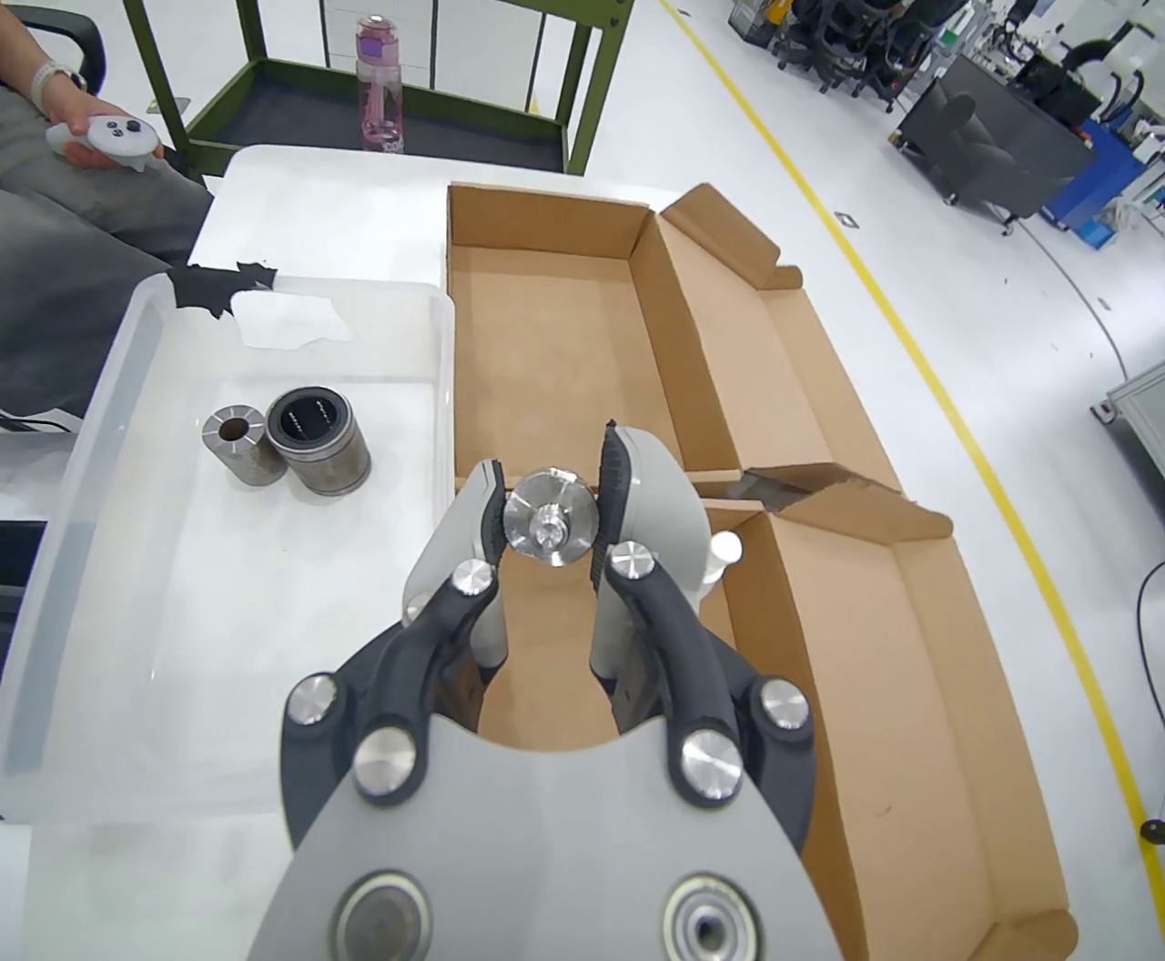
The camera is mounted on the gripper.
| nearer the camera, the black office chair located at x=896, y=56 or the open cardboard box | The open cardboard box. |
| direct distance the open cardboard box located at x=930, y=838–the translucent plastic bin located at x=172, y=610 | 534 millimeters. |
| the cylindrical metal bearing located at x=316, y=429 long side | 81 millimeters. |
